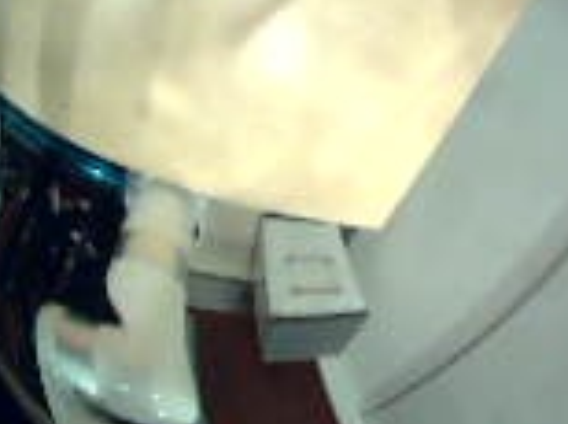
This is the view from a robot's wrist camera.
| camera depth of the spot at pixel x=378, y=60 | 11 in. |
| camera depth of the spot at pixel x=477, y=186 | 28 in. |
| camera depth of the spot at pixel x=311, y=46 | 11 in. |
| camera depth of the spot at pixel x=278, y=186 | 16 in. |
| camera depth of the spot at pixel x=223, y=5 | 10 in. |
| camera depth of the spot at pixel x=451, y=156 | 32 in. |
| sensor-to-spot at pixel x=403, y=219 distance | 42 in. |
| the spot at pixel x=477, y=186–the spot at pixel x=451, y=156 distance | 6 in. |
